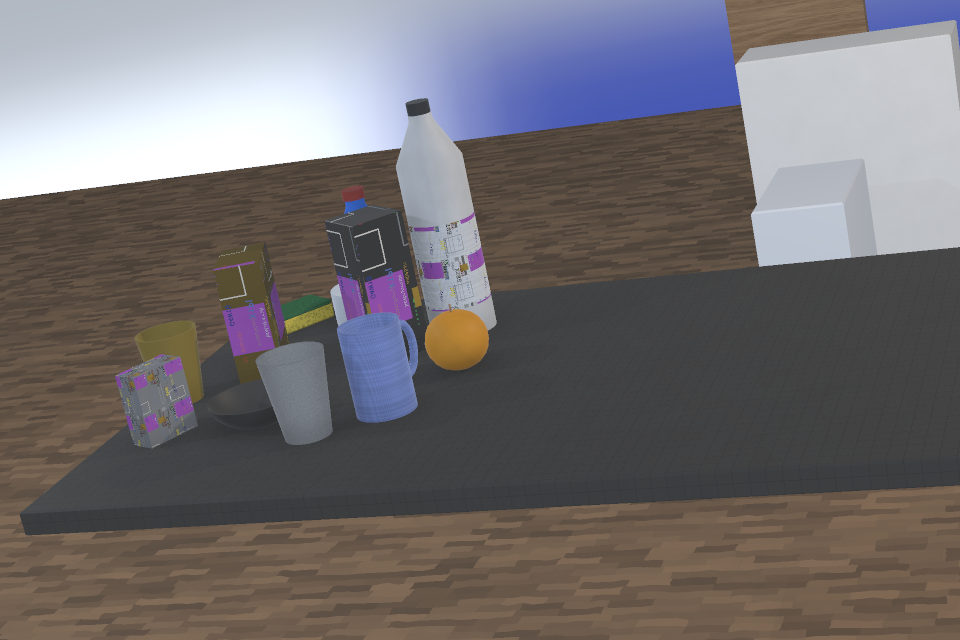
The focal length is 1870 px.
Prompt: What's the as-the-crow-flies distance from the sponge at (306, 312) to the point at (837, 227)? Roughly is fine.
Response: 4 feet.

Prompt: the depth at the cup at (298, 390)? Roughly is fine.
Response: 7 feet.

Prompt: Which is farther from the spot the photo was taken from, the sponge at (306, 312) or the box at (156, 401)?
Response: The sponge.

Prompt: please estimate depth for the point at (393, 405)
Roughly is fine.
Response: 7 feet.

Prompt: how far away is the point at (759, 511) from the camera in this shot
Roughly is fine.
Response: 11 feet.

